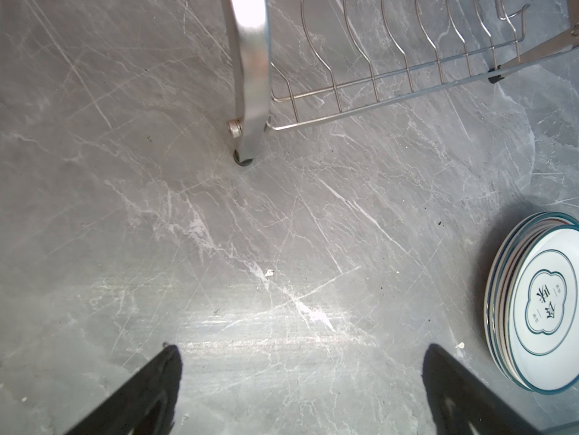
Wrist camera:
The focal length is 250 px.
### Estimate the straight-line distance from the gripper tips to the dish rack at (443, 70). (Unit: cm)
Approx. 31 cm.

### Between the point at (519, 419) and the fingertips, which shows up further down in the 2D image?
The point at (519, 419).

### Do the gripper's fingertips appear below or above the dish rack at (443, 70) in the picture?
Below.

